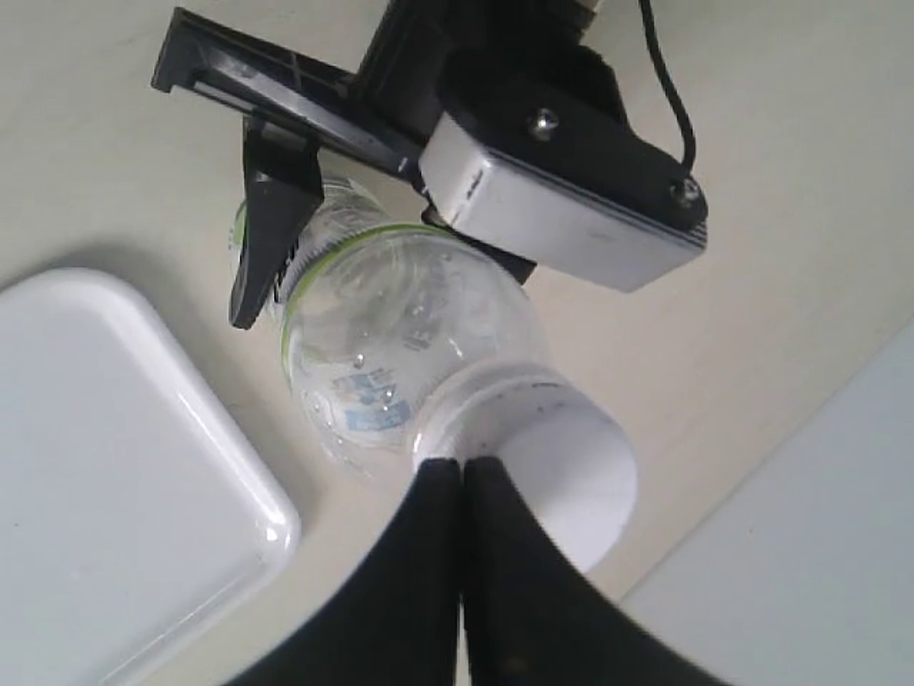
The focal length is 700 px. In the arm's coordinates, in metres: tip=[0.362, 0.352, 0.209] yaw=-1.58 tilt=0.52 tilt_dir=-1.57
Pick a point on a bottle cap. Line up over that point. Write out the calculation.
Bottle cap: pixel (550, 458)
Where the gripper would land: (381, 424)
Gap right in the image ≈ 0.012 m
Gap up in the image ≈ 0.012 m (measured parallel to the ground, though from here the point appears below the landing spot)
Image right, in the arm's axes = (cos(yaw), sin(yaw)) = (cos(-1.58), sin(-1.58)) = (-0.009, -1.000)
Image up, in the arm's axes = (-sin(yaw), cos(yaw)) = (1.000, -0.009)
Move = gap right * image right + gap up * image up = 0.012 * (-0.009, -1.000) + 0.012 * (1.000, -0.009) = (0.012, -0.012) m
Goal = tip + move = (0.362, 0.352) + (0.012, -0.012) = (0.374, 0.340) m
Distance to move = sqrt(0.012^2 + (-0.012)^2) = 0.017 m
Lined up to begin with (within 0.02 m)? 0.017 < 0.02, so yes
